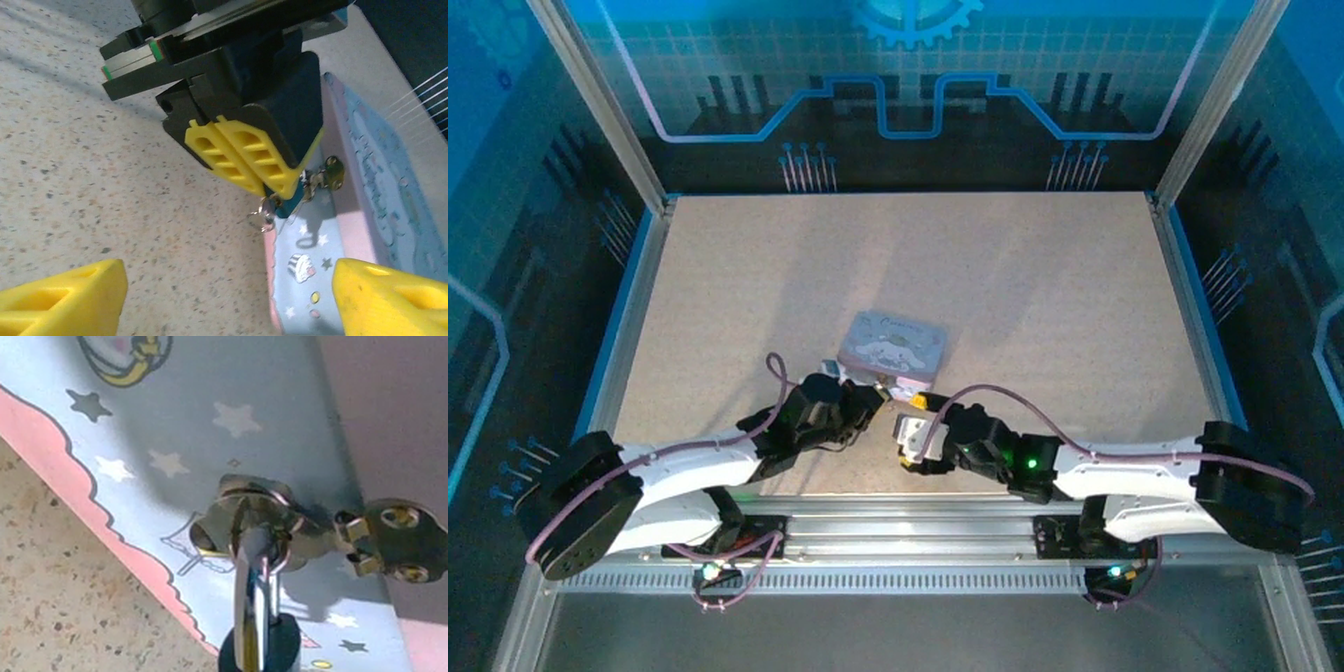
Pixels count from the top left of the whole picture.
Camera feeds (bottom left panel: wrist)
Checking the lavender cartoon tin at pixel 213,345 against the point at 34,589, the one with less depth is the lavender cartoon tin at pixel 213,345.
Checking the point at 356,446 against the point at 61,572, the farther from the camera turns out to be the point at 61,572.
The depth of the point at 429,636 is 11.2cm.
